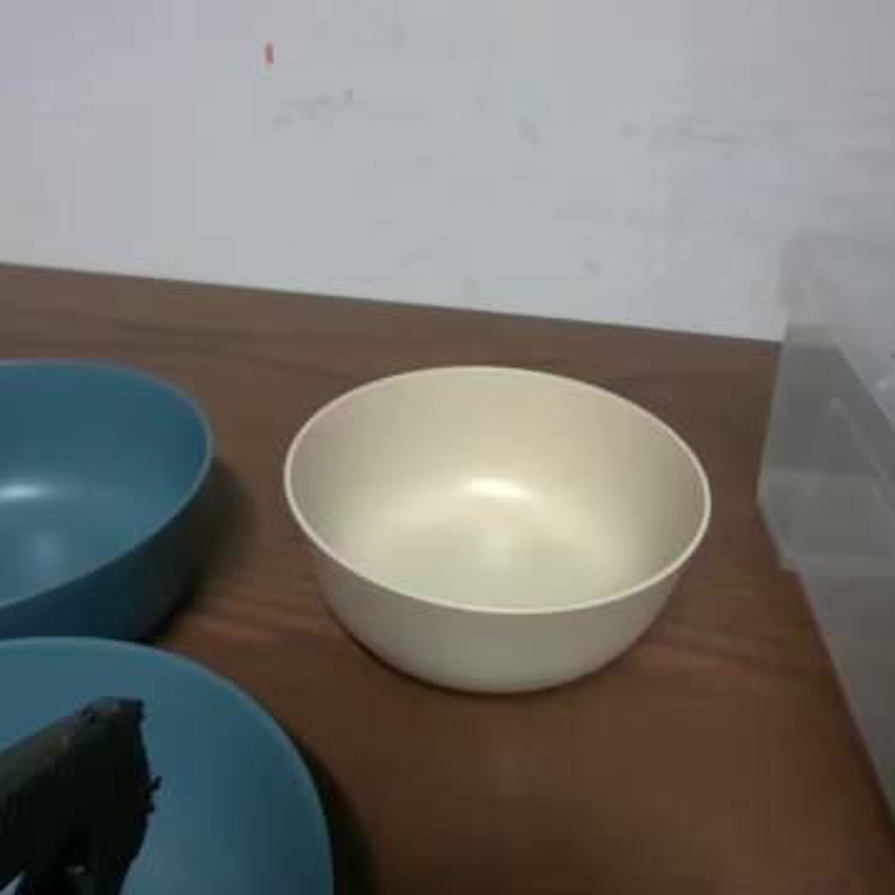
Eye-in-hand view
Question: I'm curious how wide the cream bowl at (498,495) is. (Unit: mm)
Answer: 155 millimetres

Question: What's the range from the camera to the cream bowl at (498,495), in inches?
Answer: 15.7 inches

